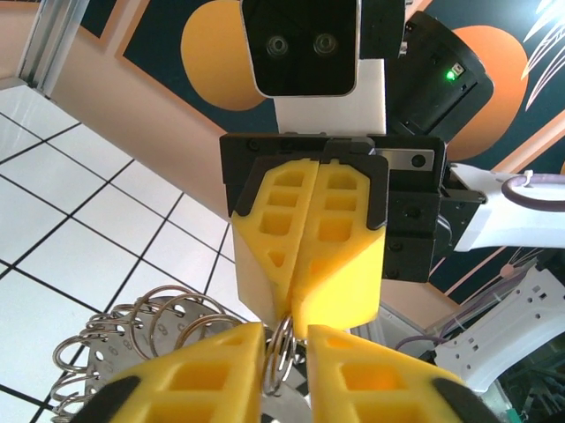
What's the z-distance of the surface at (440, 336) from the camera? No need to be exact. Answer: 85 cm.
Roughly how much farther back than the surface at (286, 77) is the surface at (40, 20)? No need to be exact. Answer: 40 cm.
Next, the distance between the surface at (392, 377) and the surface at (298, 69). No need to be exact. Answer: 11 cm.
